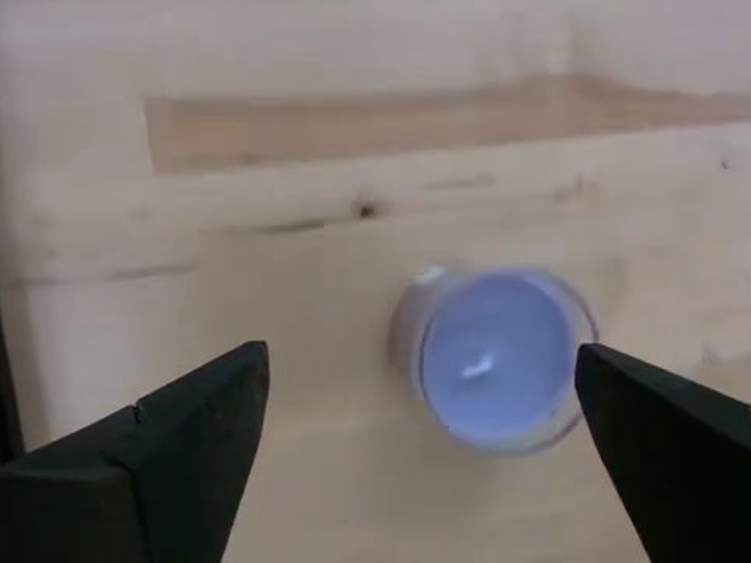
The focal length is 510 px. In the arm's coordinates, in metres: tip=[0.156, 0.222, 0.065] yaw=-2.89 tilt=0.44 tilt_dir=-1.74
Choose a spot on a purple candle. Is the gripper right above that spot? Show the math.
Purple candle: at (495, 357)
Where the gripper would land: (375, 352)
Offset right in the picture ≈ 0.041 m
Offset up in the picture ≈ -0.002 m
Picture right, in the arm's axes = (cos(yaw), sin(yaw)) = (cos(-2.89), sin(-2.89)) = (-0.969, -0.249)
Picture up, in the arm's axes = (-sin(yaw), cos(yaw)) = (0.249, -0.969)
Move = offset right · picture right + offset up · picture up = 0.041 · (-0.969, -0.249) + (-0.002) · (0.249, -0.969) = (-0.040, -0.008) m
New position = tip + move = (0.156, 0.222) + (-0.040, -0.008) = (0.116, 0.214) m
Length of the move = √((-0.040)² + (-0.008)²) = 0.041 m
Lined up (within 0.02 m)? 0.041 ≥ 0.02, so no
